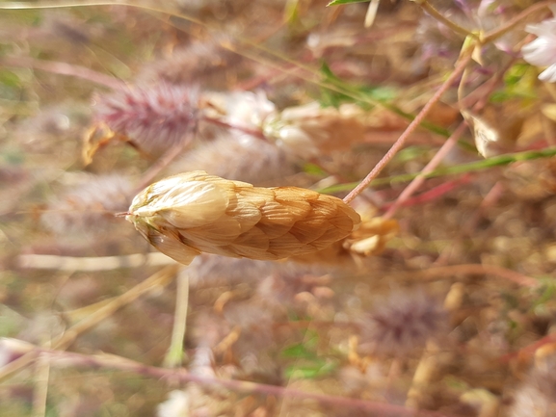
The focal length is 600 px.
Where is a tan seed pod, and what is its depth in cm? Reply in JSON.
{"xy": [238, 219], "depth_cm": 6.2}
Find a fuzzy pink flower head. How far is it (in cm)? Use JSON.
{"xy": [151, 115], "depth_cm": 9.3}
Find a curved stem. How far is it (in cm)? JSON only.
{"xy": [410, 129], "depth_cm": 6.9}
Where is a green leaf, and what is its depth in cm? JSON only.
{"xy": [311, 369], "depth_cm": 10.9}
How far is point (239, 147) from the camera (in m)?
0.100
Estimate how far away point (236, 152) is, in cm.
10.0
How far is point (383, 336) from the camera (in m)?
0.101
